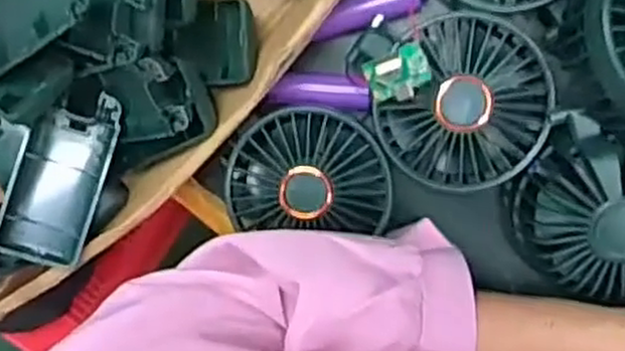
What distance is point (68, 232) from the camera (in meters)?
0.40

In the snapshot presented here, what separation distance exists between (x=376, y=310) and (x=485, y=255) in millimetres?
112

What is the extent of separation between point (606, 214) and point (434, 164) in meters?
0.09

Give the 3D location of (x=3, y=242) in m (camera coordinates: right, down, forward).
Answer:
(-0.162, 0.035, 0.389)

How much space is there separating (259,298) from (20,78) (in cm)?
16.6

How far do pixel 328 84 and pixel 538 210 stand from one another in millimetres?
129

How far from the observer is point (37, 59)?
1.250 feet

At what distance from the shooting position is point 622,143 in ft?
1.15

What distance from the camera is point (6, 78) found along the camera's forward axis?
38.2 cm

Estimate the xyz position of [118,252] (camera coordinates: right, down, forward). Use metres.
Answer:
(-0.184, 0.073, 0.703)

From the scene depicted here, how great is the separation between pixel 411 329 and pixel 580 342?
0.277 feet

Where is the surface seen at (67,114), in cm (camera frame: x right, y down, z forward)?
(-13.1, -3.3, 39.9)

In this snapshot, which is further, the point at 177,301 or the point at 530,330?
the point at 530,330

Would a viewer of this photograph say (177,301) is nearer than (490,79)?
Yes

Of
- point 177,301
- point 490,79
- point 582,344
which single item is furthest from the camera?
point 490,79

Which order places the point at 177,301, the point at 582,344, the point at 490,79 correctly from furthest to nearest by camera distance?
the point at 490,79
the point at 582,344
the point at 177,301

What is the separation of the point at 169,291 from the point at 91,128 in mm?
117

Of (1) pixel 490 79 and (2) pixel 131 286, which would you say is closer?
(2) pixel 131 286

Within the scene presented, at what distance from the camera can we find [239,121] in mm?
390

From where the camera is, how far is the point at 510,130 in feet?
1.31

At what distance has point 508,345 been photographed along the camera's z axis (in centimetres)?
37.8

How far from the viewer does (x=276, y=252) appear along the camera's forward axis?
1.225ft

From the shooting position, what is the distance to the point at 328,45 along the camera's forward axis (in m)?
0.41
